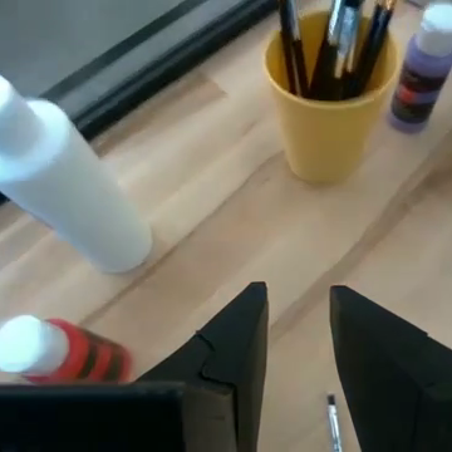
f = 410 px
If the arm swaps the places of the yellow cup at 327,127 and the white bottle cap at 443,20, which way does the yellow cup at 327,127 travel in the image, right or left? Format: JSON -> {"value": "right"}
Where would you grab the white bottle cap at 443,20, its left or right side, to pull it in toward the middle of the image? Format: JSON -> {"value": "left"}
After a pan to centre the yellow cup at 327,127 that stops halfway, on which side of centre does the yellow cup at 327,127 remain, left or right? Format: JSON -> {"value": "right"}
